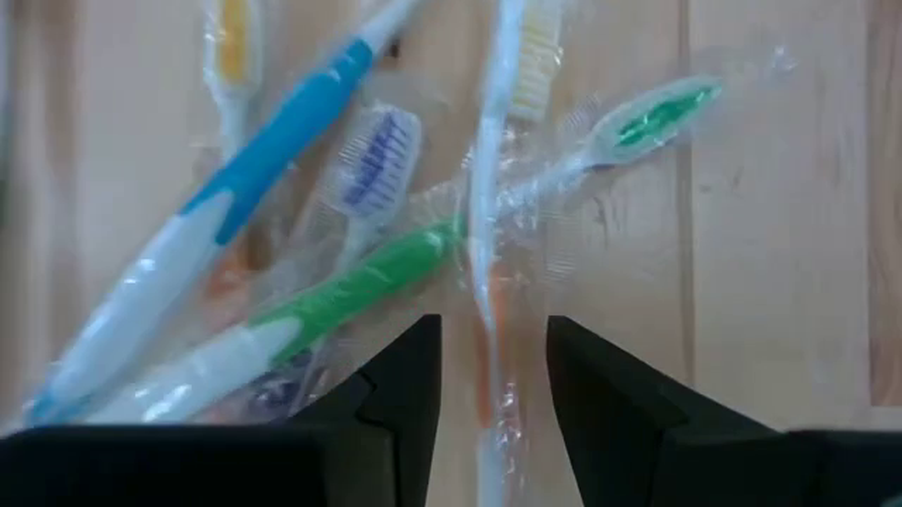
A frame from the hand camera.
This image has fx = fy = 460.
Tell me the sideways distance I'd have to cover to line up with the toothbrush seen at (176, 259).
3.1 inches to the left

What vertical offset, in the gripper frame, lies between the toothbrush seen at (176, 259) and the gripper's approach axis?
0.6 inches up

From the tips of the fingers, how far forward along the approach axis is the toothbrush seen at (176, 259)?
0.4 inches

